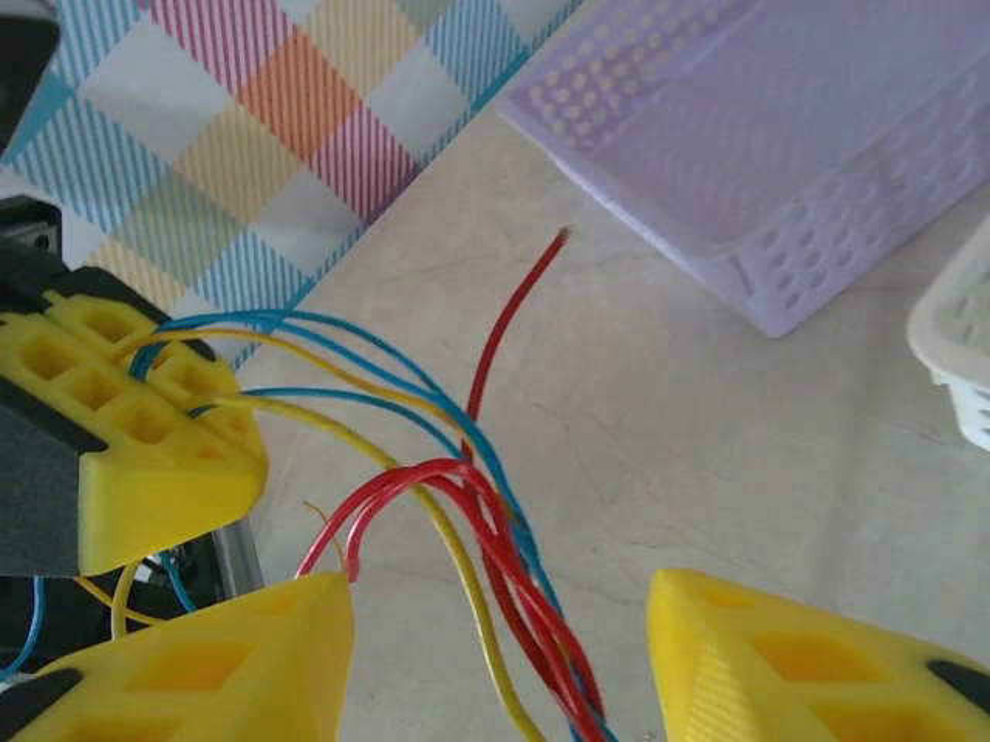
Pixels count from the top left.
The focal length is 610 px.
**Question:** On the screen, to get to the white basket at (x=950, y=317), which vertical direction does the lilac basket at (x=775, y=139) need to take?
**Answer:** down

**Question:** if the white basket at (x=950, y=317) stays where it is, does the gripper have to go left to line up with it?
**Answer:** No

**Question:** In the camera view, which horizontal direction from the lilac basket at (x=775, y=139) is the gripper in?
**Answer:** left

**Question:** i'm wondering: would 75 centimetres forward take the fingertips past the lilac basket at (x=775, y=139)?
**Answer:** Yes

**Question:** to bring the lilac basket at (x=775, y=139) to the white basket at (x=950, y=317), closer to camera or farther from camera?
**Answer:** closer

